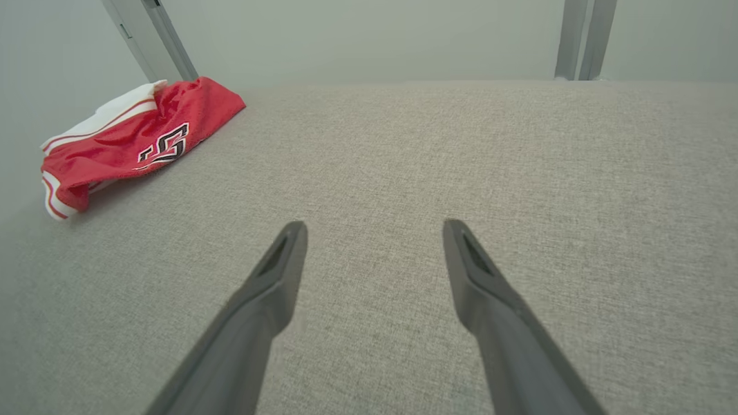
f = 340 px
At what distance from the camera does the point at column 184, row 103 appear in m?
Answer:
0.405
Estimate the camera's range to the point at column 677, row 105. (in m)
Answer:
0.290
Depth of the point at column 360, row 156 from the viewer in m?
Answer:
0.308
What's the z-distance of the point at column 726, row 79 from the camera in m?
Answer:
0.539
